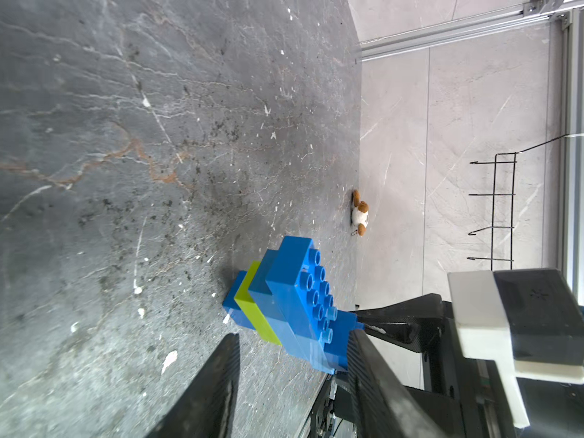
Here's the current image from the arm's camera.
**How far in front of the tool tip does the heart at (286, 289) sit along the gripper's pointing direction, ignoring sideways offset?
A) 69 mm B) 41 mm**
B

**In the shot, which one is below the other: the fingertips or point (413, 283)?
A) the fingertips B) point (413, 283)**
A

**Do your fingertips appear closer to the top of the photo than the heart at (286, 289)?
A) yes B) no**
B

